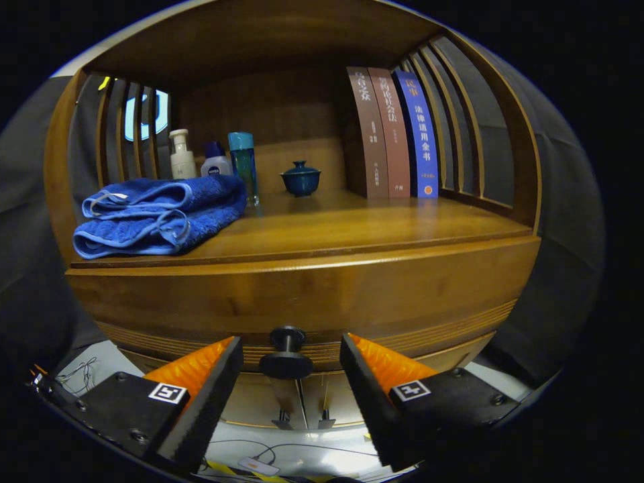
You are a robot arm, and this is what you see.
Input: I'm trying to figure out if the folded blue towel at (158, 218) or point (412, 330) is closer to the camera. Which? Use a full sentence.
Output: In the depth comparison of the folded blue towel at (158, 218) and point (412, 330), the closer one is the folded blue towel at (158, 218).
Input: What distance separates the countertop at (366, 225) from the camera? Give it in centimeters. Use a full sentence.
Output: The camera sees the countertop at (366, 225) at a depth of 19.3 centimeters.
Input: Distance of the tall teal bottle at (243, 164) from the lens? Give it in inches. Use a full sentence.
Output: The camera sees the tall teal bottle at (243, 164) at a depth of 12.5 inches.
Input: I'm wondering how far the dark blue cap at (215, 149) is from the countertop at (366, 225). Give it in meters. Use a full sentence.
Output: The 3D distance between the countertop at (366, 225) and the dark blue cap at (215, 149) comes to 0.318 meters.
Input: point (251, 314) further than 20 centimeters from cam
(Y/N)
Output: N
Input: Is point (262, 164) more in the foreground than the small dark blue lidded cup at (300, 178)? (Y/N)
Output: N
